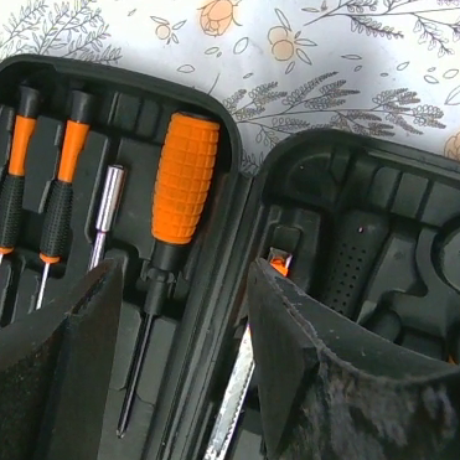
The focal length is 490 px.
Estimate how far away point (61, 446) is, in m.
0.079
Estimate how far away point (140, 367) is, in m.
0.259
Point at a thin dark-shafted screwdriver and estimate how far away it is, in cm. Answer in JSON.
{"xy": [55, 234], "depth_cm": 25.9}
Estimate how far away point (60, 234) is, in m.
0.260
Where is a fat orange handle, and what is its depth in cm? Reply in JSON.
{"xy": [185, 174], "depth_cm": 22.7}
